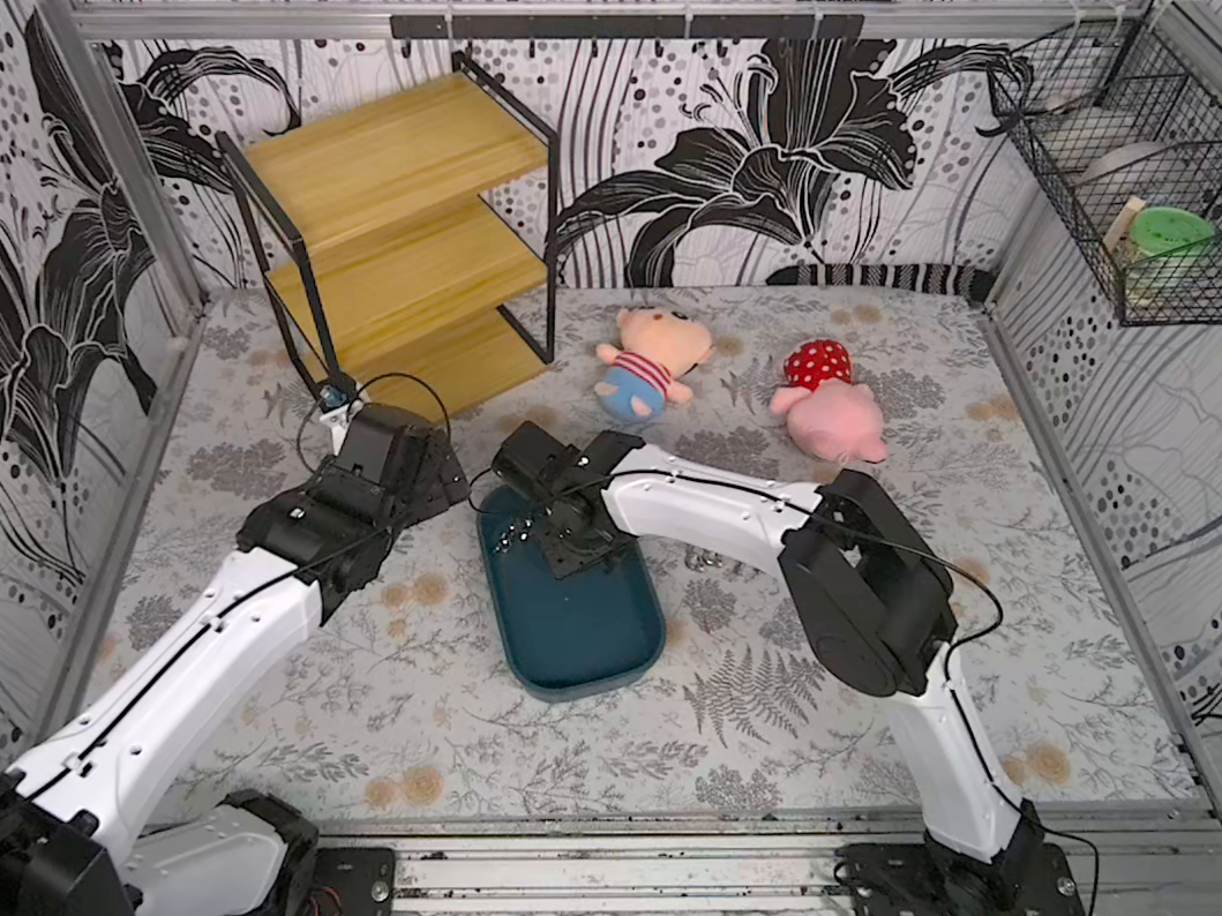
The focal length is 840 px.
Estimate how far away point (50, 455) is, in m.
0.930
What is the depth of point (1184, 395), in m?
0.909
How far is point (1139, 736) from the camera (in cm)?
83.3
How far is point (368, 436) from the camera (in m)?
0.609
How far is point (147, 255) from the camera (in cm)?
116.1
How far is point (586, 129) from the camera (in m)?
1.075
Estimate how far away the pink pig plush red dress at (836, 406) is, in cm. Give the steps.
Actual size ≈ 18.5 cm
Edge pixels: (785, 354), (888, 457)
Size in the image = √((888 − 785)² + (457 − 354)²) = 146 px
Distance from the camera = focal length × actual size ÷ size in the image = 840 × 18.5 ÷ 146 = 106.4 cm
